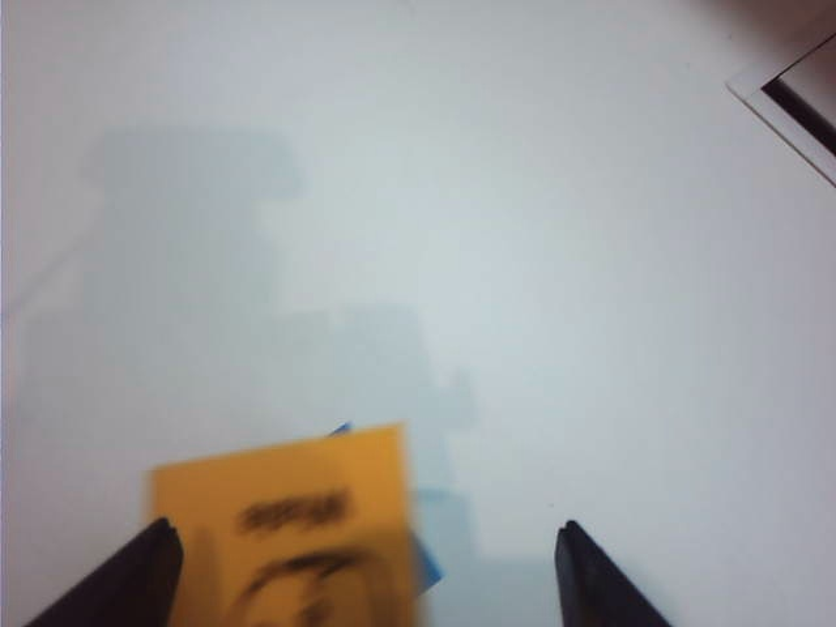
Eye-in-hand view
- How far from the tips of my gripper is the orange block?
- 26 mm.
